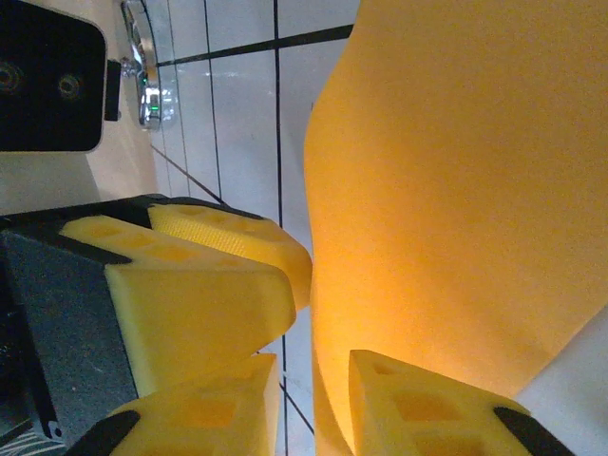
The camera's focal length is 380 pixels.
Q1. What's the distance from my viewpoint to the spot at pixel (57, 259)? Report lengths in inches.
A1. 3.3 in

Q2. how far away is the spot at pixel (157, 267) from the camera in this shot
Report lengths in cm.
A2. 8.1 cm

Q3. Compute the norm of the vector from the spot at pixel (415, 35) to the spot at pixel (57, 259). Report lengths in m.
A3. 0.105 m

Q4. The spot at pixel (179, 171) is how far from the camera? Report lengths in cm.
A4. 39.7 cm

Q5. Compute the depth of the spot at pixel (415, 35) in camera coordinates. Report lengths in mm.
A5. 100 mm

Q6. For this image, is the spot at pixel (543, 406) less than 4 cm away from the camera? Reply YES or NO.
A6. NO

